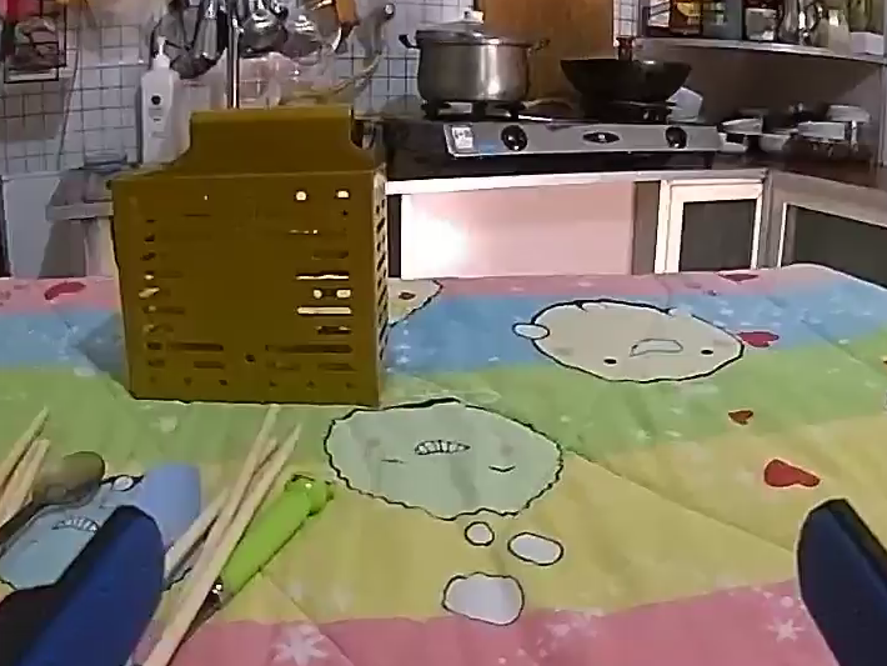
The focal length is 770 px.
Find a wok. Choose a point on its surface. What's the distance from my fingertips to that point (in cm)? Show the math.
Where the fingertips would meet: pixel (482, 493), depth ≈ 12.9 cm
Wok: pixel (624, 73), depth ≈ 168.9 cm
Ahead = object depth − fingertip depth = 168.9 − 12.9 = 156.0 cm
Right of the fingertips ≈ 33.4 cm
Down from the fingertips ≈ -50.8 cm
Straight-line distance = √(ahead² + right² + down²) = √(156.0² + 33.4² + (-50.8)²) = 167.4 cm
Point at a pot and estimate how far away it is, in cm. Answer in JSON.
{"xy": [474, 68], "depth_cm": 154.9}
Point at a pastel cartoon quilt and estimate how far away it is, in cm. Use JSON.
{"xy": [597, 650], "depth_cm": 23.1}
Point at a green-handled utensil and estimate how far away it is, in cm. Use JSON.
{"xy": [274, 531], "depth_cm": 29.3}
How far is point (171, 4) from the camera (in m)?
1.53
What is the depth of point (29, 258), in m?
1.58
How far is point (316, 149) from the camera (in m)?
0.47
